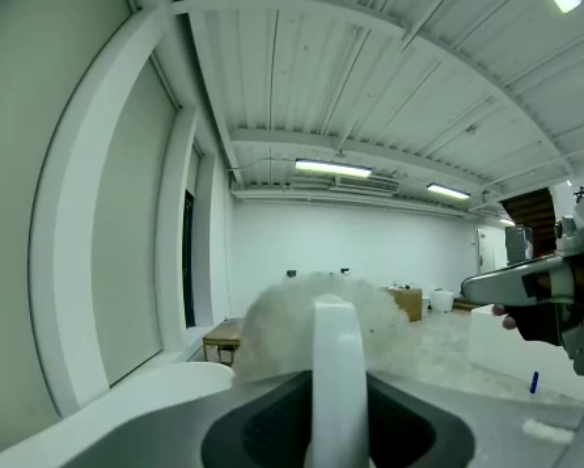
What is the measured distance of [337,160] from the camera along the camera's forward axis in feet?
10.11

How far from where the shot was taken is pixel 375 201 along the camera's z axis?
147.67 inches

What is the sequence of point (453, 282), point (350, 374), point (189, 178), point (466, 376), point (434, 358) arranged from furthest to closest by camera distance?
point (453, 282), point (189, 178), point (434, 358), point (466, 376), point (350, 374)

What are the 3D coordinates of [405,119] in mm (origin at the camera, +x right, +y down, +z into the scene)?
(1318, -1487, 2133)

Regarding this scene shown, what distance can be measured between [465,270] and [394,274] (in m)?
2.51

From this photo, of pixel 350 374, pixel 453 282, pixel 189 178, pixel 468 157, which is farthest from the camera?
pixel 453 282

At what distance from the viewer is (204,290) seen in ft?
7.14

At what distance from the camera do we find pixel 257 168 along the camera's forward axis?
3.46m

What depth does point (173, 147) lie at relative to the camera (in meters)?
1.63

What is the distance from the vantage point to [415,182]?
11.189 feet

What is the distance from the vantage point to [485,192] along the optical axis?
3156 millimetres

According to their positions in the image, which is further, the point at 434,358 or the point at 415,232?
the point at 415,232

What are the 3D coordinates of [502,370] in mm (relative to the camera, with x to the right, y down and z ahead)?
(1856, 1146, 880)

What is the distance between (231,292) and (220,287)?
0.53 m

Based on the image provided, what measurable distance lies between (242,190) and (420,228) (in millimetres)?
3992

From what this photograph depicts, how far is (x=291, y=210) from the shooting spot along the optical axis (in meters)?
3.93

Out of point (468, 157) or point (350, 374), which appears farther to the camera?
point (468, 157)

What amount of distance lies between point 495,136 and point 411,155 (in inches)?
50.48

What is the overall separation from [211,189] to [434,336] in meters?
3.60

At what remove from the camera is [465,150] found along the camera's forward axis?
7.624ft

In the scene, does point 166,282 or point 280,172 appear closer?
point 166,282

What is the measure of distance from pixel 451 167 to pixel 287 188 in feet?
9.60

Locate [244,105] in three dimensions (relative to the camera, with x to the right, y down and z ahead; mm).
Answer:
(-568, -1450, 2159)
